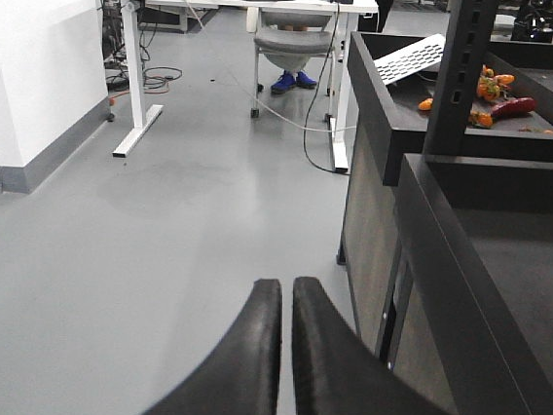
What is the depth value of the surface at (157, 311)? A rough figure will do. 146 cm
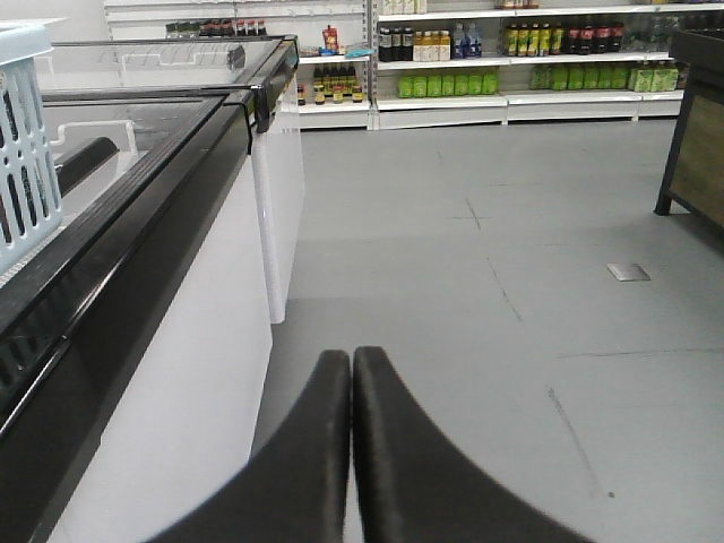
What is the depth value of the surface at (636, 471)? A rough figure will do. 126 cm
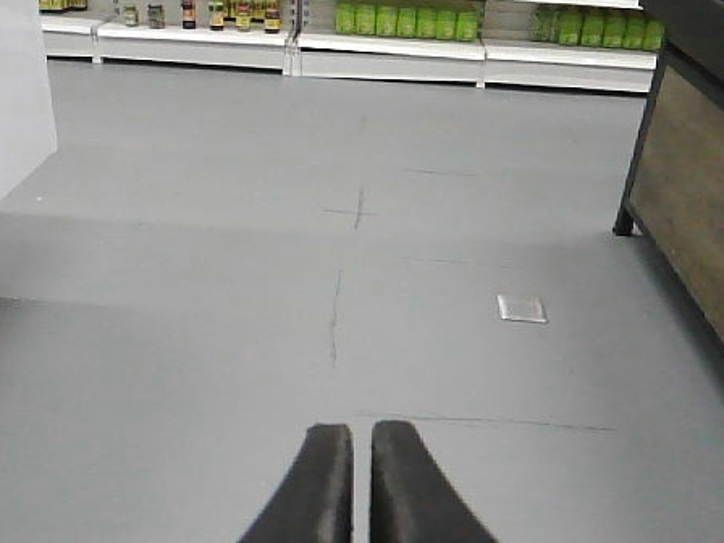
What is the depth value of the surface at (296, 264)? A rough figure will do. 219 cm
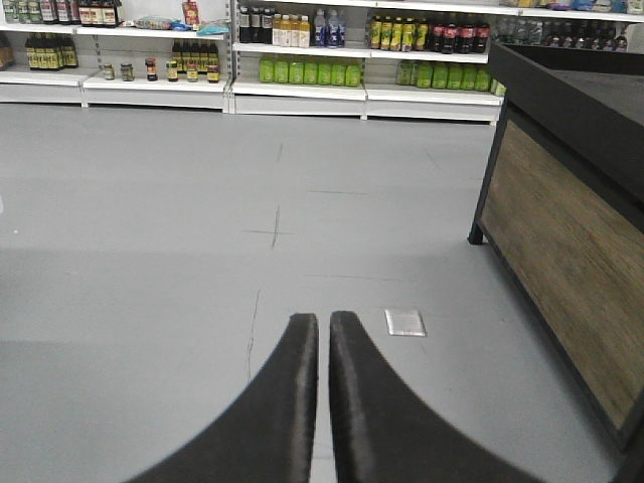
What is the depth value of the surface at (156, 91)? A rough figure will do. 327 cm
